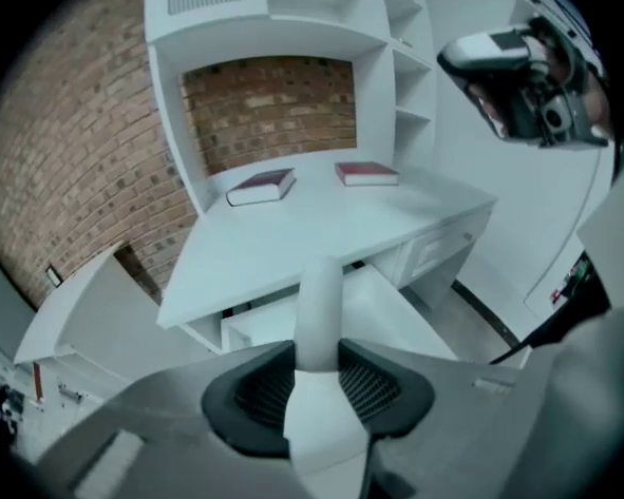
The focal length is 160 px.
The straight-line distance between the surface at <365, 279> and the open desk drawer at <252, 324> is 24.4 centimeters.
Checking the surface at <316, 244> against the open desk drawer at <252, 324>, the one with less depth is the surface at <316, 244>.
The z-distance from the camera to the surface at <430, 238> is 27.3 centimeters.
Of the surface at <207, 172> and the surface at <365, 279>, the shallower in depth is the surface at <365, 279>.
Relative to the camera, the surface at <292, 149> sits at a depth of 64.9 centimeters.
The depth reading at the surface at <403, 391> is 4.0 centimeters.
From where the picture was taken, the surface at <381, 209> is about 30.2 centimeters away.
